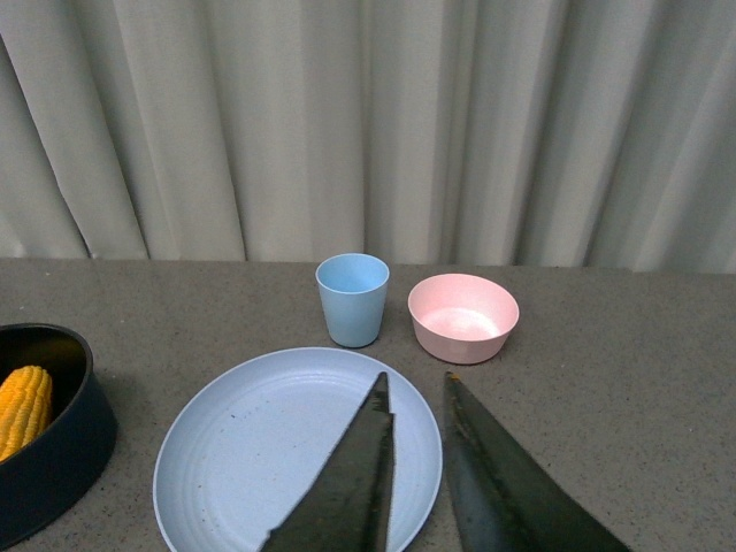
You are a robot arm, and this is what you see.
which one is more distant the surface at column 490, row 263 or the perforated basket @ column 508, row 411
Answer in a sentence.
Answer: I don't see any perforated basket in this image.
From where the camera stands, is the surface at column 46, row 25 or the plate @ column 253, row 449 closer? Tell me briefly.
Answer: The plate @ column 253, row 449, it seems.
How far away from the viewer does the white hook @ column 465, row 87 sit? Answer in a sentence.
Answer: This image doesn't seem to have a white hook in it.
